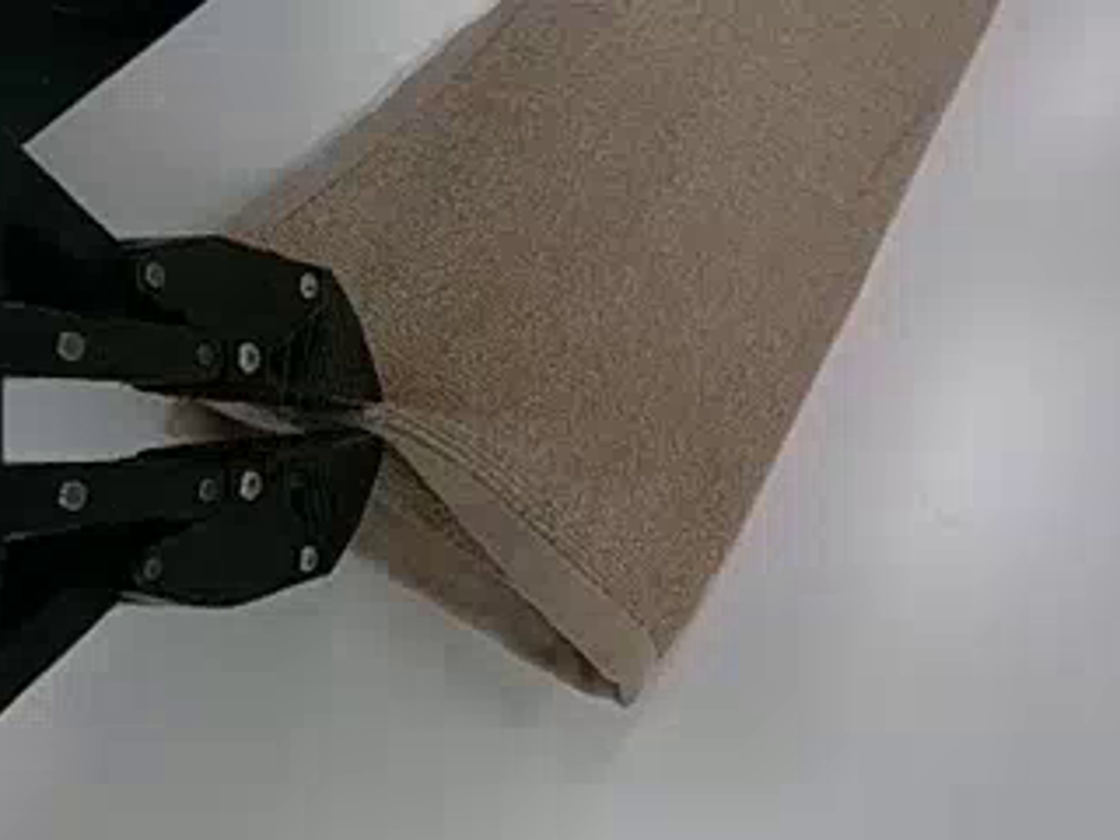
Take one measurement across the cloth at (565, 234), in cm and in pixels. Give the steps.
Actual size ≈ 16.8 cm
Endpoints: (356, 130), (816, 360)
Size in the image = sqrt((816 - 356)^2 + (360 - 130)^2) = 514 px
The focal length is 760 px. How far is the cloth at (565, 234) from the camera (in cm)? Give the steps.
Distance from the camera = focal length * actual size / size in the image = 760 * 16.8 / 514 = 24.8 cm
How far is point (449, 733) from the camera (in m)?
0.205
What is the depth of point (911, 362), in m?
0.307
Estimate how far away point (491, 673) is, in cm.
21.3
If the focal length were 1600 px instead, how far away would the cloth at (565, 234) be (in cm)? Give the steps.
Distance from the camera = focal length * actual size / size in the image = 1600 * 16.8 / 514 = 52.3 cm
